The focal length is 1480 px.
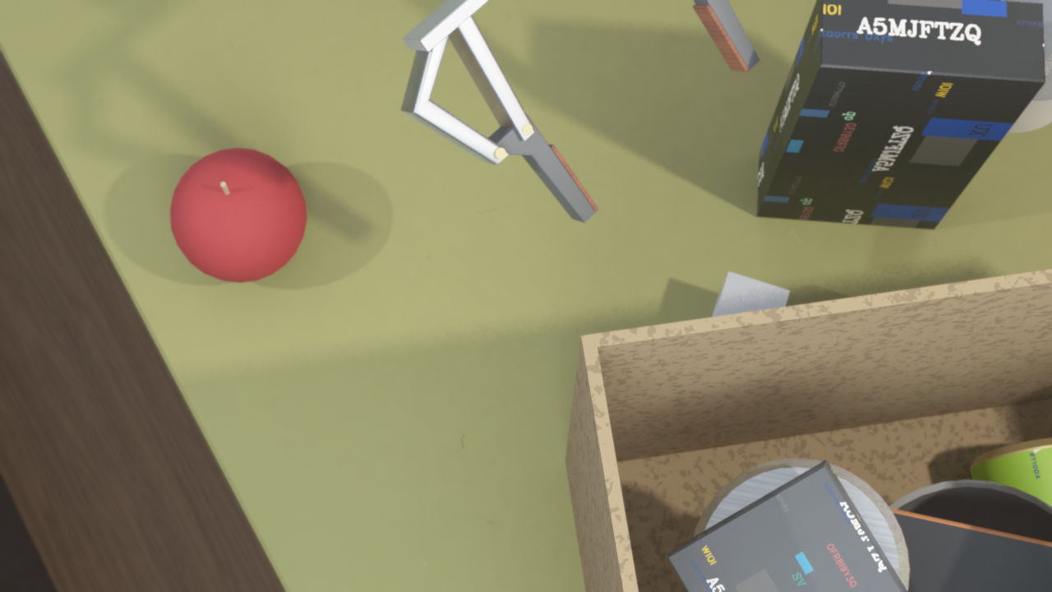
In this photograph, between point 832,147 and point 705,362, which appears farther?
point 832,147

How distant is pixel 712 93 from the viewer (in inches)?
31.05

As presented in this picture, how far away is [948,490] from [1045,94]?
0.22 metres

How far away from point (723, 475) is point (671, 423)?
7.9cm

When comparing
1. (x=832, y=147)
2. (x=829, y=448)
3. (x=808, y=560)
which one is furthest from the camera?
(x=829, y=448)

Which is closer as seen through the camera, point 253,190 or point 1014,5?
point 1014,5

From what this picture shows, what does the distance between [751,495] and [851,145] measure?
18.2 cm

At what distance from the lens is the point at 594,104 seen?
0.79 metres

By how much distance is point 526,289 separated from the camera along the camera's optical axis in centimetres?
75.5

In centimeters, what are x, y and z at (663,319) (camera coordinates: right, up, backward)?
(7.0, -1.2, -75.0)

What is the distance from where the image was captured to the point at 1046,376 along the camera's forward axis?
0.68 meters

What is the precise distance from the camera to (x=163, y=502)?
4.811 ft

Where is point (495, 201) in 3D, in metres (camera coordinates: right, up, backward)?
(-0.016, 0.049, -0.770)

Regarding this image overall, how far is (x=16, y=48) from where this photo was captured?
0.80m

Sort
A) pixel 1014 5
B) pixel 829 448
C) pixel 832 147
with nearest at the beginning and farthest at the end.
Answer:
pixel 1014 5, pixel 832 147, pixel 829 448

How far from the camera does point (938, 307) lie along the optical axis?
1.752ft

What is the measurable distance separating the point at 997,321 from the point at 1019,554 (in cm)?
10.1

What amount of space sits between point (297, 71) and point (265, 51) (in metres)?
0.02

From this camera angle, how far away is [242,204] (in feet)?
2.31

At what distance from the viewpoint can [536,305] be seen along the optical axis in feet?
2.47

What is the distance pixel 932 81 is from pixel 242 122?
0.36 metres

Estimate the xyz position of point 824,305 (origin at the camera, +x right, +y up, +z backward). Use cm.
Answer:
(10.5, -0.3, -52.2)

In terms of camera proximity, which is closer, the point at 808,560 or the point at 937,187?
the point at 808,560
